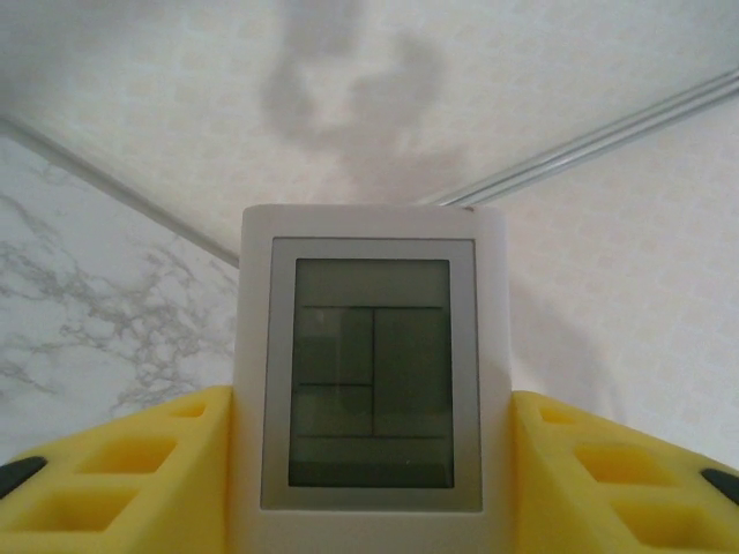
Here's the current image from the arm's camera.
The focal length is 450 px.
**Question:** Report the depth value at the point at [139, 382].
**Answer:** 49.3 cm

**Question:** The point at [263, 356] and the point at [139, 382]: distance?
**Answer:** 47.9 cm

**Question:** is the point at [121, 338] more distant from the lens than the point at [335, 500]
Reply YES or NO.
**Answer:** YES

